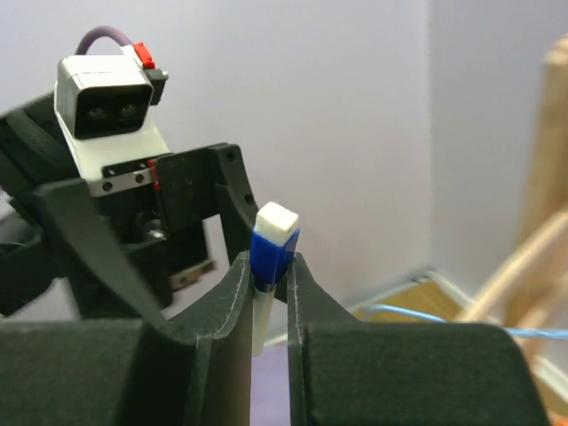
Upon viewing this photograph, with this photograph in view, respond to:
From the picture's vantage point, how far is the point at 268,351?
2.485ft

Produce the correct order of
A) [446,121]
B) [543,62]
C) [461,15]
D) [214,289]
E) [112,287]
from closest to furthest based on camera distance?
[214,289], [112,287], [543,62], [461,15], [446,121]

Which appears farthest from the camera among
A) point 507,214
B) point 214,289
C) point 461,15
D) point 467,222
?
point 467,222

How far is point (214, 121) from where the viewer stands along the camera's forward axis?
58.2 cm

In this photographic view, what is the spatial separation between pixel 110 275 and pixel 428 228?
79.1 centimetres

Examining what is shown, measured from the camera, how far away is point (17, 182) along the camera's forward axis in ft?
0.762

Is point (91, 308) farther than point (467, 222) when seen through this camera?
No

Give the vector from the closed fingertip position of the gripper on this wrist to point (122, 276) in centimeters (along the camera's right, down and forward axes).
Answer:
(-7.3, 1.0, 1.8)

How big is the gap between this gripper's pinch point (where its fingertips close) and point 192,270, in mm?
111

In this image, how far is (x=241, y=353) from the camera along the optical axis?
3.57 inches

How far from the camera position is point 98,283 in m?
0.162

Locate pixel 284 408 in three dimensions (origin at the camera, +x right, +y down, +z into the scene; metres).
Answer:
(-0.004, 0.343, 0.612)

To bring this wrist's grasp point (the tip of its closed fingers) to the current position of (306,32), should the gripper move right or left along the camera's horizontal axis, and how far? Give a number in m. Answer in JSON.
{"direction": "right", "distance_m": 0.039}

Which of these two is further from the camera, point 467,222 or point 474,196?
point 467,222

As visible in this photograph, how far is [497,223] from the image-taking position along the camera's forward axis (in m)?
0.670

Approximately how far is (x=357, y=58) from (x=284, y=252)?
583 millimetres

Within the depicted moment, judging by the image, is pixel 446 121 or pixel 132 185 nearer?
pixel 132 185

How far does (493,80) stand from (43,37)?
68.0 centimetres

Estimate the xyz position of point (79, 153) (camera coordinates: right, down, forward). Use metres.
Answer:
(-0.116, -0.035, 0.194)

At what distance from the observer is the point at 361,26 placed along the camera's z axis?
58.8 cm

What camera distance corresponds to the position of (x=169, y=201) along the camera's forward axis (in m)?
0.217

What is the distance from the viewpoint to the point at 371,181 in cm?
72.7

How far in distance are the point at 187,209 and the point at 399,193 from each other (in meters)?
0.620

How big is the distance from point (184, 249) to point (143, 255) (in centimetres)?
3.3

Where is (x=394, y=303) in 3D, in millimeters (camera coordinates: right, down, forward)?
(255, 208, 821)

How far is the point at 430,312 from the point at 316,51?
59.4 centimetres

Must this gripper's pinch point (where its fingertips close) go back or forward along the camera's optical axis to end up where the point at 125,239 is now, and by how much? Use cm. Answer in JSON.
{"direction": "forward", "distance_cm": 6.1}
